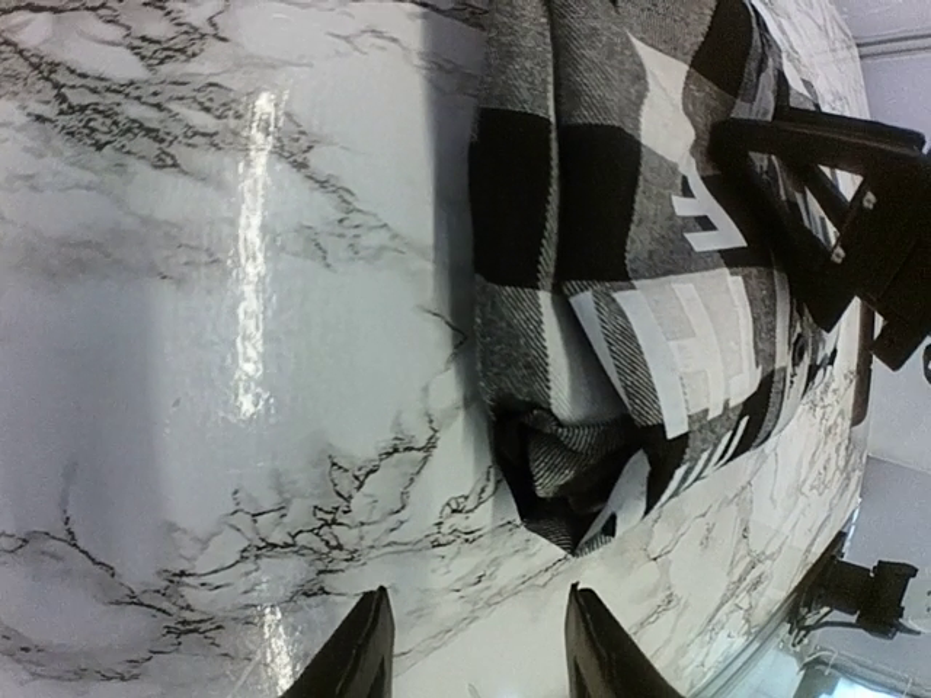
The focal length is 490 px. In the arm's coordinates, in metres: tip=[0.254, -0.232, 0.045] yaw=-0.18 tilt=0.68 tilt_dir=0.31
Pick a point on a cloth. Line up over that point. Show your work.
Cloth: at (648, 348)
Going straight down, the gripper lands at: (394, 542)
Error right in the picture: about 0.044 m
Error up in the picture: about 0.053 m
Picture right, in the arm's axes = (cos(yaw), sin(yaw)) = (cos(-0.18), sin(-0.18)) = (0.984, -0.179)
Picture up, in the arm's axes = (-sin(yaw), cos(yaw)) = (0.179, 0.984)
Move = error right * picture right + error up * picture up = 0.044 * (0.984, -0.179) + 0.053 * (0.179, 0.984) = (0.053, 0.044) m
Target = tip + move = (0.254, -0.232) + (0.053, 0.044) = (0.307, -0.188) m
Distance to move = sqrt(0.053^2 + 0.044^2) = 0.069 m
Lined up to begin with (within 0.02 m)? 0.069 >= 0.02, so no
